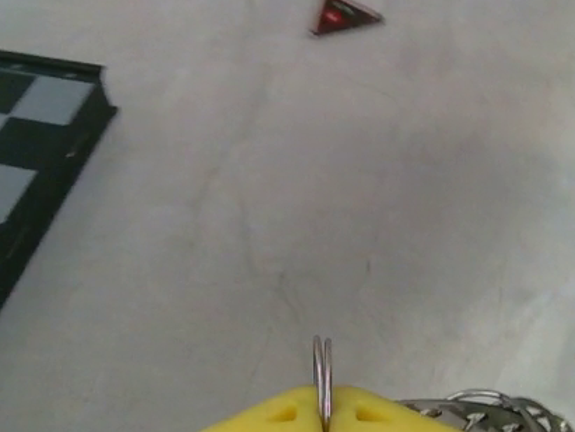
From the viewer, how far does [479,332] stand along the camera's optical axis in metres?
0.32

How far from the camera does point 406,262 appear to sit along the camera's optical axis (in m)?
0.35

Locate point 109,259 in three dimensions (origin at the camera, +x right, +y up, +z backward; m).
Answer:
(-0.110, -0.027, -0.350)

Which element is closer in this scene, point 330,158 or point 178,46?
point 330,158

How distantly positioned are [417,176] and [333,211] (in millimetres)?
69

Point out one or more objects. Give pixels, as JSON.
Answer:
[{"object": "keyring", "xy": [323, 365]}]

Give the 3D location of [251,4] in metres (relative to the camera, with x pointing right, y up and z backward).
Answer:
(-0.033, 0.195, -0.507)

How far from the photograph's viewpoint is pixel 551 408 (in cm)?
29.1

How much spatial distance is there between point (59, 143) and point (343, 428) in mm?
328

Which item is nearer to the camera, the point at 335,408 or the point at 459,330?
the point at 335,408

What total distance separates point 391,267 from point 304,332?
0.07m

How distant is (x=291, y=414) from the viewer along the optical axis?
8.1 cm

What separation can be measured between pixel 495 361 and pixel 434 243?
0.08m

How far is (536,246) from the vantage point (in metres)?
0.35

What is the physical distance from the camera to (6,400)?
11.82 inches

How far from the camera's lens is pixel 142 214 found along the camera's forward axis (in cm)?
37.0

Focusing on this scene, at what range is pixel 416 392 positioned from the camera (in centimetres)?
29.8

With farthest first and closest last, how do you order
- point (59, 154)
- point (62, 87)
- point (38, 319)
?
point (62, 87), point (59, 154), point (38, 319)
